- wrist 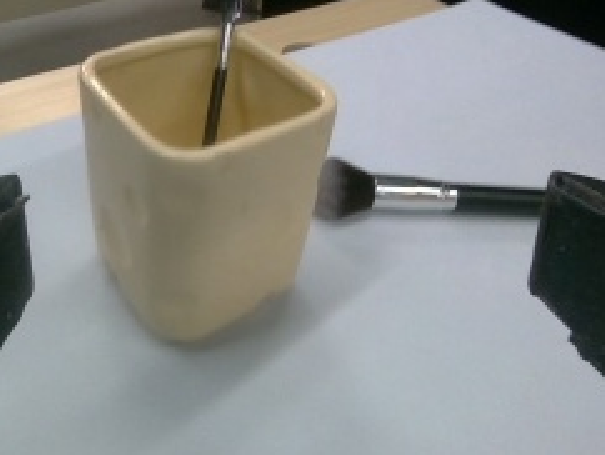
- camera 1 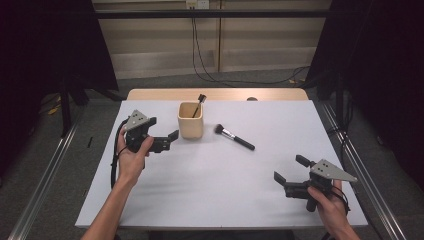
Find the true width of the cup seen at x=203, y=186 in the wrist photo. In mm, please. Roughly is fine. 96 mm
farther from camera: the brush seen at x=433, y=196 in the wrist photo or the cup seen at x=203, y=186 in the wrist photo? the brush
